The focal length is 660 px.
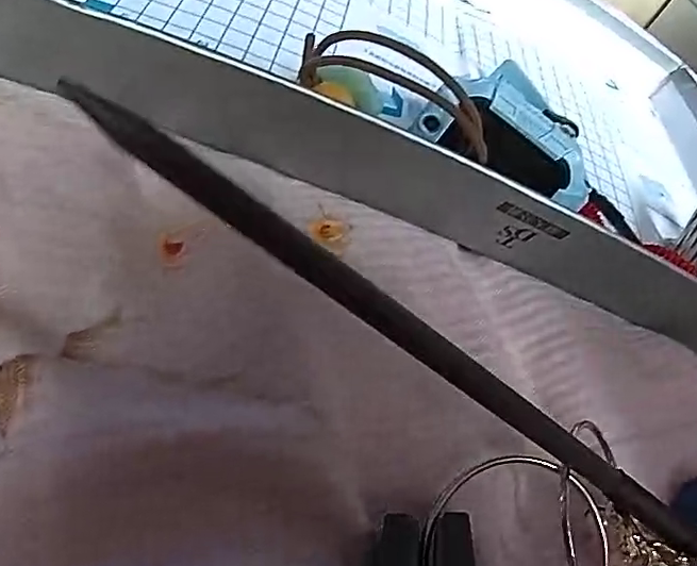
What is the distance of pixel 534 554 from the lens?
12.7cm

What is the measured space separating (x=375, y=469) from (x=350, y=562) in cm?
2.2

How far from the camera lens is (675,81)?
0.379m

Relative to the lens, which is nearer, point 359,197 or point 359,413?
point 359,413

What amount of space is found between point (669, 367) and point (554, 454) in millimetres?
87

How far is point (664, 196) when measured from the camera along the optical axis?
29.5 centimetres

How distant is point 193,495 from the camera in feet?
0.347

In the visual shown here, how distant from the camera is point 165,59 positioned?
15.0 centimetres

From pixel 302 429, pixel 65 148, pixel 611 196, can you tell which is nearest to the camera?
pixel 302 429

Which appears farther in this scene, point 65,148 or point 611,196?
point 611,196

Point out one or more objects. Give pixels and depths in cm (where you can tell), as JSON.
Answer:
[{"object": "pink bedspread", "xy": [11, 330], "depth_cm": 11.2}, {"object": "thin silver hoop", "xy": [500, 500]}]

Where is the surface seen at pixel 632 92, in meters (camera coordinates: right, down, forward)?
(0.174, -0.125, 0.373)

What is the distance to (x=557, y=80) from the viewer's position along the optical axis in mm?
316

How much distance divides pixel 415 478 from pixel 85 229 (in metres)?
0.089

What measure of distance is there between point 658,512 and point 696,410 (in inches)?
2.70

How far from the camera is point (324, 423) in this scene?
0.129 m

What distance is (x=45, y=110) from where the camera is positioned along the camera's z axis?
0.151 metres

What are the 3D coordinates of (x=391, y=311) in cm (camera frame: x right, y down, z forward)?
(1.0, 0.7, 15.4)
